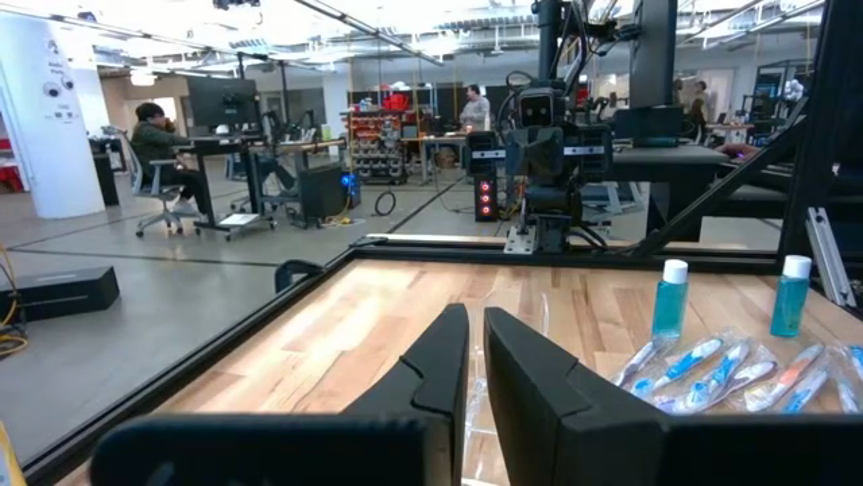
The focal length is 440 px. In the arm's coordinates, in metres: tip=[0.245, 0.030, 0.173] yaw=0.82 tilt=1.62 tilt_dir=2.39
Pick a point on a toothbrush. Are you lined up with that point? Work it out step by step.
Toothbrush: pixel (765, 393)
Going straight down, the gripper lands: below the picture
Gap right in the picture ~ 0.261 m
Gap up in the picture ~ 0.210 m
Picture right, in the arm's axes = (cos(yaw), sin(yaw)) = (cos(0.82), sin(0.82)) = (0.682, 0.731)
Picture up, in the arm's axes = (-sin(yaw), cos(yaw)) = (-0.731, 0.682)
Move = gap right * picture right + gap up * picture up = 0.261 * (0.682, 0.731) + 0.210 * (-0.731, 0.682) = (0.024, 0.334) m
Target = tip + move = (0.245, 0.030) + (0.024, 0.334) = (0.269, 0.364) m
Distance to move = sqrt(0.024**2 + 0.334**2) = 0.335 m
Lined up (within 0.02 m)? 0.335 >= 0.02, so no
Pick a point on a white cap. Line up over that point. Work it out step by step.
White cap: pixel (676, 270)
Going straight down, the gripper lands: below the picture
Gap right in the picture ~ 0.224 m
Gap up in the picture ~ 0.304 m
Picture right, in the arm's axes = (cos(yaw), sin(yaw)) = (cos(0.82), sin(0.82)) = (0.682, 0.731)
Picture up, in the arm's axes = (-sin(yaw), cos(yaw)) = (-0.731, 0.682)
Move = gap right * picture right + gap up * picture up = 0.224 * (0.682, 0.731) + 0.304 * (-0.731, 0.682) = (-0.069, 0.371) m
Target = tip + move = (0.245, 0.030) + (-0.069, 0.371) = (0.176, 0.401) m
Distance to move = sqrt((-0.069)**2 + 0.371**2) = 0.377 m
Already lined up (within 0.02 m)? 0.377 >= 0.02, so no
